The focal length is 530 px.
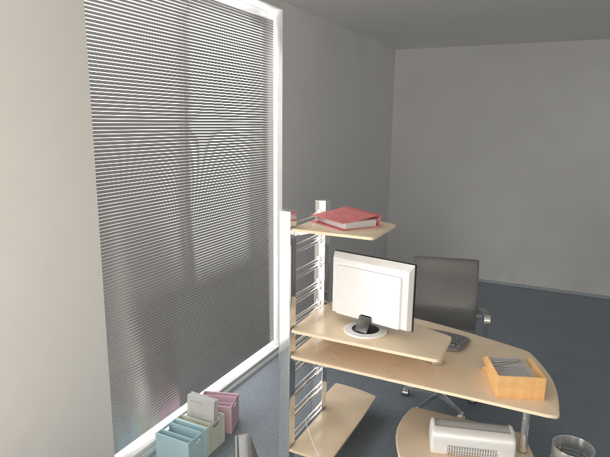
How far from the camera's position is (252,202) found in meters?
4.25

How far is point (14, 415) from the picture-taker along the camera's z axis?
2.44 metres

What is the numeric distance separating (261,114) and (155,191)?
1.36m

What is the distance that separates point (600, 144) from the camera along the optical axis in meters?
6.12

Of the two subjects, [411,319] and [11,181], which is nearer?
[11,181]

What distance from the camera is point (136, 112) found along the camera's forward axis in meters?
3.03

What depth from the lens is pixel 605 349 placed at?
4.90m

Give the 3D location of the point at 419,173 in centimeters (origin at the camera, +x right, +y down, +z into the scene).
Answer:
(154, -74, 711)

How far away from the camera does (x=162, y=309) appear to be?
11.1ft

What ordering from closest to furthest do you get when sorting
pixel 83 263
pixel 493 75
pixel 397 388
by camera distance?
pixel 83 263 < pixel 397 388 < pixel 493 75

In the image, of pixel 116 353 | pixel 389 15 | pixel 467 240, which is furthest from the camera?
pixel 467 240

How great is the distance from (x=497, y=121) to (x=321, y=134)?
268cm

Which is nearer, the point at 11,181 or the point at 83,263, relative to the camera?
the point at 11,181

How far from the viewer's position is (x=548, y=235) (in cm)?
653

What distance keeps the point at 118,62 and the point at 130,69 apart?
3.7 inches

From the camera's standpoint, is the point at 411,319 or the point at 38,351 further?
the point at 411,319

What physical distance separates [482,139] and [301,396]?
426 centimetres

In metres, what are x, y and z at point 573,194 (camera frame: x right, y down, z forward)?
(3.22, -0.41, 6.33)

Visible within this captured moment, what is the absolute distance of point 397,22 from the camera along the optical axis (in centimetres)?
507

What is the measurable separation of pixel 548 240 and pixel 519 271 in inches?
20.9

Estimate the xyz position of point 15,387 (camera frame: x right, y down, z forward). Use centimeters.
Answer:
(-133, 73, 243)

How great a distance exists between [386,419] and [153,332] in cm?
171

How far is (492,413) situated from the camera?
12.4 feet
